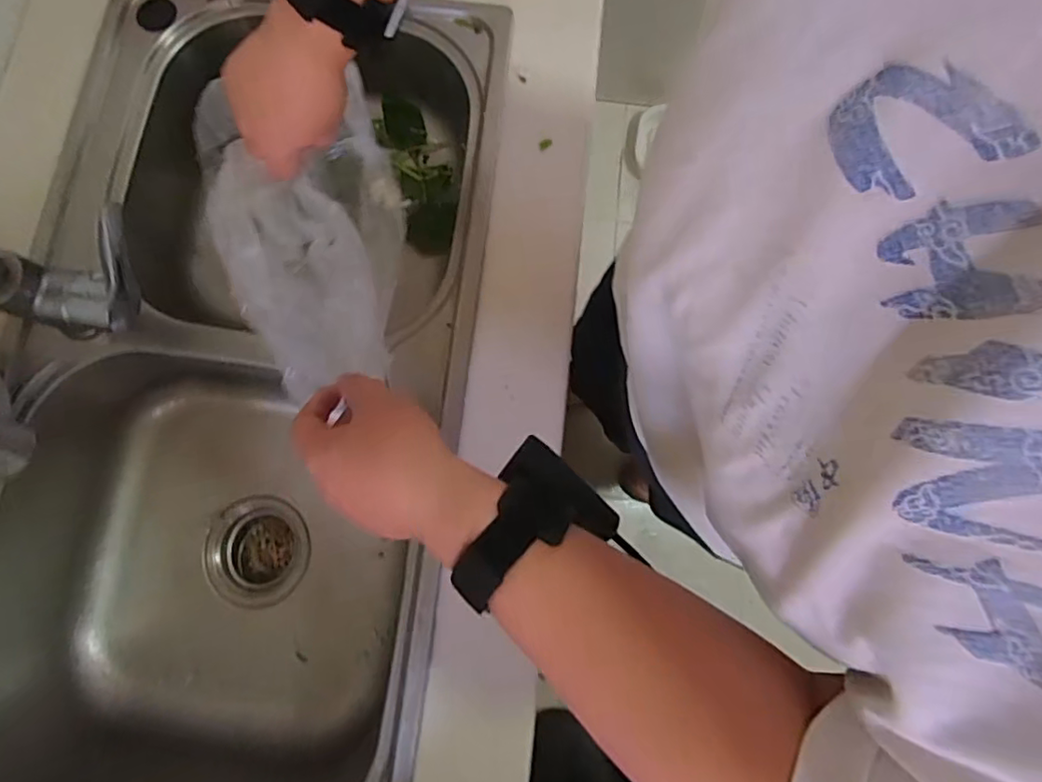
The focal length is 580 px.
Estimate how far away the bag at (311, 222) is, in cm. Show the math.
Edge pixels: (350, 73), (350, 374)
True size ≈ 23.2 cm
Size in pixels = 374 − 73 = 301 px
Distance from the camera = focal length × true size ÷ size in pixels = 580 × 23.2 ÷ 301 = 44.7 cm
